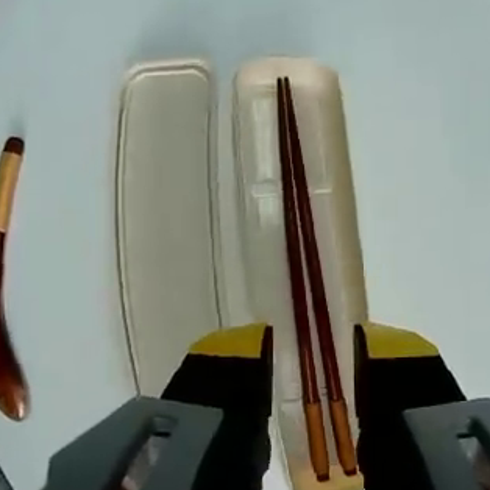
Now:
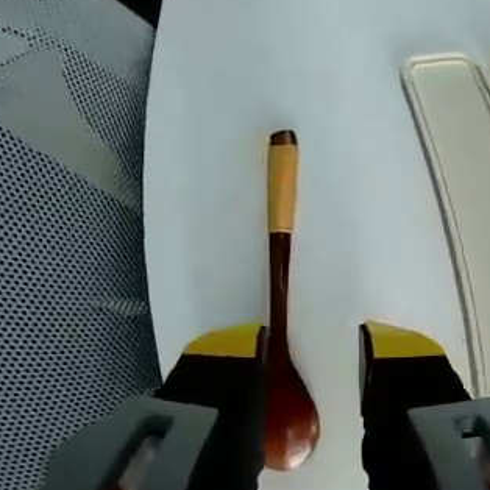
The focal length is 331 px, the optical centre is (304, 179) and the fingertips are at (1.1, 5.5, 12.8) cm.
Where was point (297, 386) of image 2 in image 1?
[8, 356]
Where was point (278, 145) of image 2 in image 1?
[7, 152]
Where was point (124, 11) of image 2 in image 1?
out of view
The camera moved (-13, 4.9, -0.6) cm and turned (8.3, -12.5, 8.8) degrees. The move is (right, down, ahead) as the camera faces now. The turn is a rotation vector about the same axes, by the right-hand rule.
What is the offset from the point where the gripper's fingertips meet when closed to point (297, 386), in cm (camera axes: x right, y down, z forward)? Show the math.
Same point in image 1: (8, 356)
Lens distortion: too large to triangulate
Depth by eye ≈ 13.5 cm
Right of the camera ≈ -0.3 cm
Down from the camera ≈ 9.8 cm
Offset = (right, down, depth) − fingertips = (-0.3, 9.8, 13.5) − (1.1, 5.5, 12.8) = (-1.4, 4.3, 0.7) cm
Is that point where the fingertips would close? no
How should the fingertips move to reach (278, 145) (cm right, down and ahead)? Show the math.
Same point in image 1: (7, 152)
Lens distortion: too large to triangulate
Depth by eye ≈ 17.7 cm
Right of the camera = (x − centre x) × depth ÷ focal length = (278 − 304) × 17.7 ÷ 331 = -1.4 cm
Down from the camera = (y − centre y) × depth ÷ focal length = (145 − 179) × 17.7 ÷ 331 = -1.8 cm
Offset = (right, down, depth) − fingertips = (-1.4, -1.8, 17.7) − (1.1, 5.5, 12.8) = (-2.5, -7.3, 4.9) cm
Is that point where the fingertips would close? no
